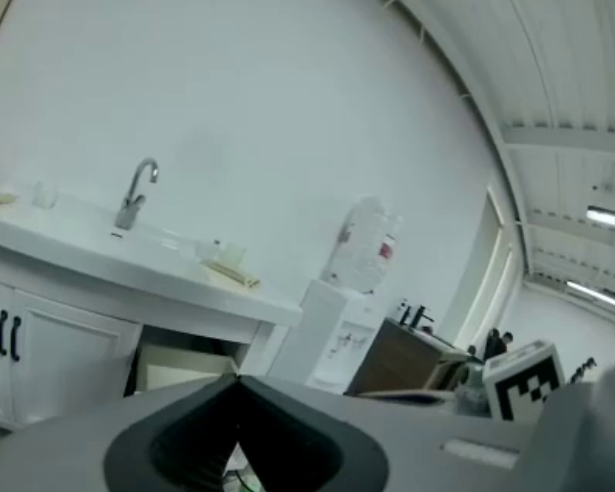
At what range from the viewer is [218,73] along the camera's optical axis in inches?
30.81

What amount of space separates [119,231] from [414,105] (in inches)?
71.94

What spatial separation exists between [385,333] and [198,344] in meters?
1.403

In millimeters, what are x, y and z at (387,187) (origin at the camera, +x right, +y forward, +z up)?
(478, 1419, 341)

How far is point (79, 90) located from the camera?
49.7 cm

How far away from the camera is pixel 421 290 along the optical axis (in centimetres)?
188.8

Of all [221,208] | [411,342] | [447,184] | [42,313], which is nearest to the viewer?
[42,313]

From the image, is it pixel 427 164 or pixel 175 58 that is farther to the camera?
pixel 427 164

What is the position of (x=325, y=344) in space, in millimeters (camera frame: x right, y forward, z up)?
(93, 1008, -431)

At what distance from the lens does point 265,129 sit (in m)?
0.938

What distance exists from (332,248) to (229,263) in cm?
60.7

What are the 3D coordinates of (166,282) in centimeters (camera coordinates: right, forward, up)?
(-26.1, 37.8, -6.7)

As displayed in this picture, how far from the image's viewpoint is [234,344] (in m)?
0.617

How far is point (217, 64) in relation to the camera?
2.530 feet

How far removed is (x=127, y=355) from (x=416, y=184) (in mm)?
1773

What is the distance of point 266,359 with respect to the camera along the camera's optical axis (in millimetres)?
1168

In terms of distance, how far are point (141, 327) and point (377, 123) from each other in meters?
1.465

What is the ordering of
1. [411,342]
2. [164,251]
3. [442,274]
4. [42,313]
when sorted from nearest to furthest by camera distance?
1. [42,313]
2. [164,251]
3. [411,342]
4. [442,274]

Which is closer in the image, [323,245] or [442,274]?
[323,245]

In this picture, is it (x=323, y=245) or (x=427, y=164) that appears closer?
(x=323, y=245)

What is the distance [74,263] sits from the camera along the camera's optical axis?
273mm

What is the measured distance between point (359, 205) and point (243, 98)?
741mm

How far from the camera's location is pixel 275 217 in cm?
104.4
